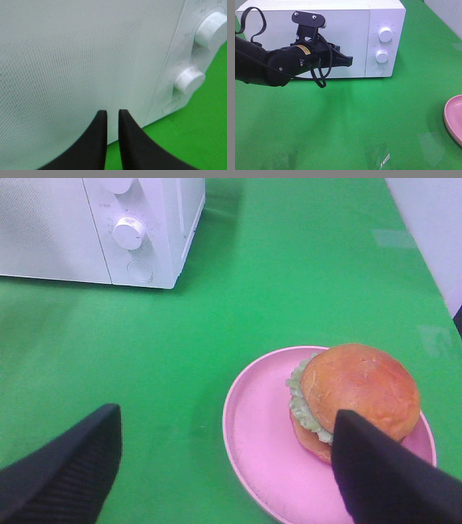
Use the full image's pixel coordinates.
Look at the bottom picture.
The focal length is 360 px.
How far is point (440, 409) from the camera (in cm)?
40.4
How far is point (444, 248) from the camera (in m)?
0.555
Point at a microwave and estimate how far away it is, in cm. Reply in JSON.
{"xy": [94, 228], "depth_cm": 45.5}
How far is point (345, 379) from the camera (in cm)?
31.9
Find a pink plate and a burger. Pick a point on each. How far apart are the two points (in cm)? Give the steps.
Pink plate: pixel (252, 430), depth ≈ 38.1 cm
Burger: pixel (357, 390), depth ≈ 31.3 cm
Gap in the image plane ≈ 10.1 cm
Depth gap = 38.1 − 31.3 = 6.8 cm
Straight-line distance = √(gap in the image plane² + depth gap²) = √(10.1² + 6.8²) = 12.2 cm
